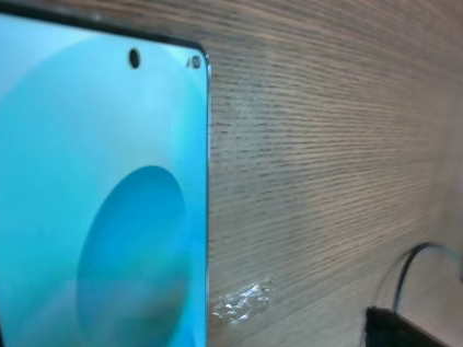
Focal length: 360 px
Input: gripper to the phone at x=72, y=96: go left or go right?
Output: With the gripper as reference, the phone at x=72, y=96 sits to the left.
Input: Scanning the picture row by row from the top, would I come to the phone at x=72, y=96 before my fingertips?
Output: Yes.
